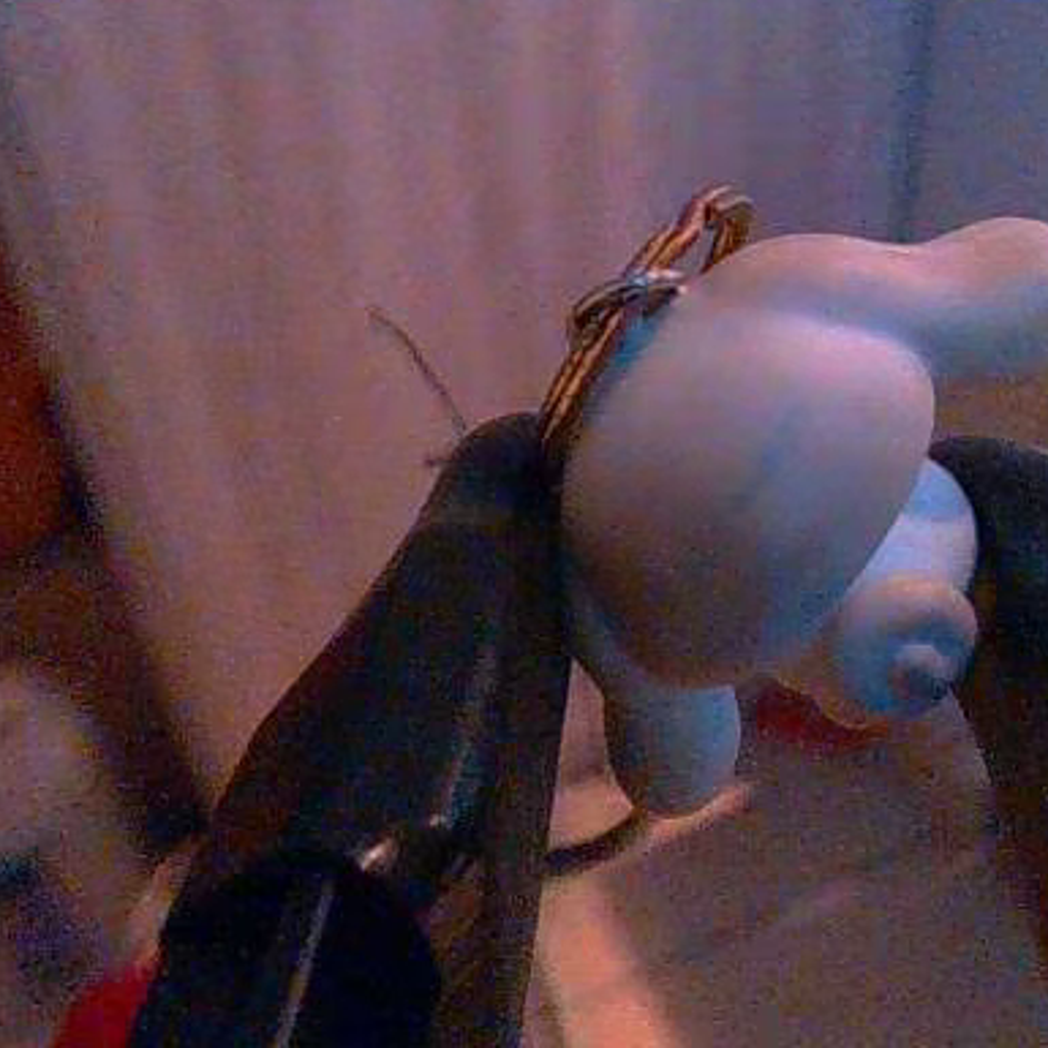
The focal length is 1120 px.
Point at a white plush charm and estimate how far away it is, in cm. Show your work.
Position in the image: (763, 518)
Edge pixels: (546, 404), (971, 564)
Size in the image = sqrt((971 - 546)^2 + (564 - 404)^2) = 454 px
Actual size ≈ 3.3 cm
Distance from the camera = focal length * actual size / size in the image = 1120 * 3.3 / 454 = 8.1 cm
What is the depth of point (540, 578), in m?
0.078
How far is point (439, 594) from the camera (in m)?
0.069
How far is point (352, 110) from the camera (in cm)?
55.8
